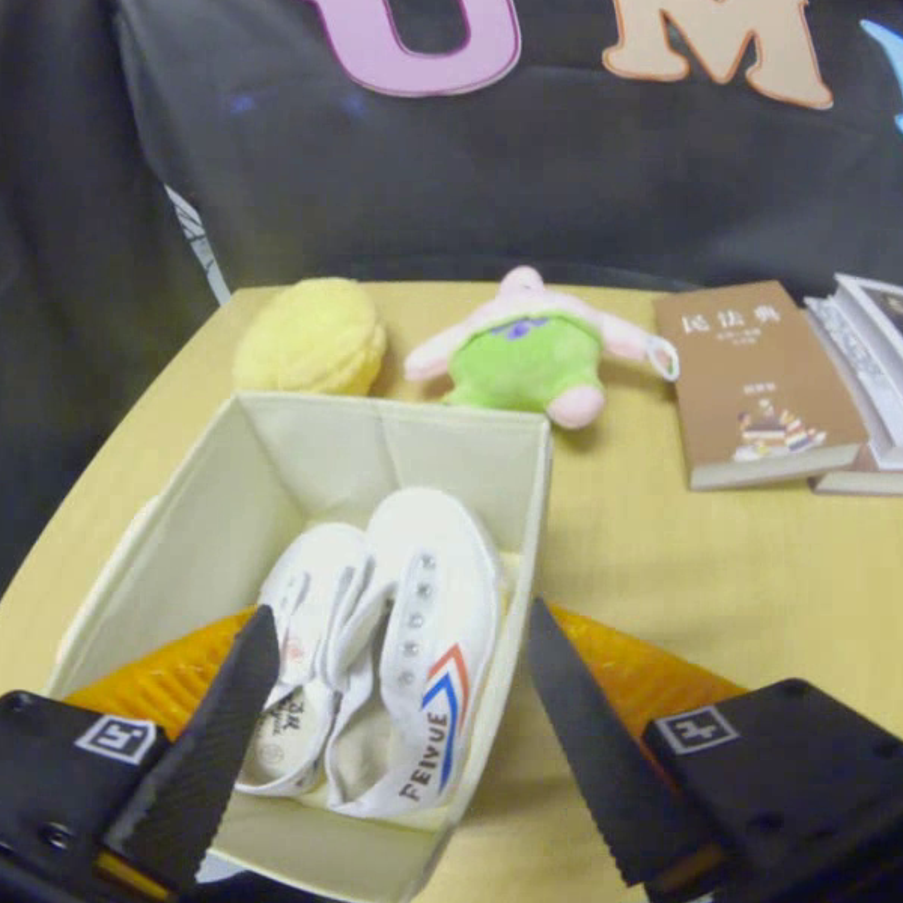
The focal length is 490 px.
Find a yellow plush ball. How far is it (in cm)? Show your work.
Pixel: (315, 337)
Edges: (246, 331), (386, 339)
Size in pixels = sqrt((386 - 246)^2 + (339 - 331)^2) = 140 px
Actual size ≈ 14.2 cm
Depth = focal length * actual size / size in pixels = 490 * 14.2 / 140 = 49.7 cm
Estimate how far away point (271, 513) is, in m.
0.351
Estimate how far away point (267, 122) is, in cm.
58.3
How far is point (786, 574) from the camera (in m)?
0.299
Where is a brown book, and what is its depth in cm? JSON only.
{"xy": [769, 416], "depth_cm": 34.5}
